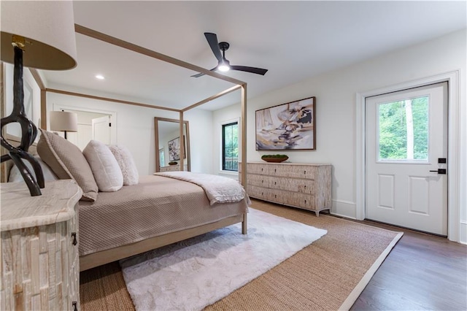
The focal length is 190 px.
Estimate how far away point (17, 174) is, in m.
1.205
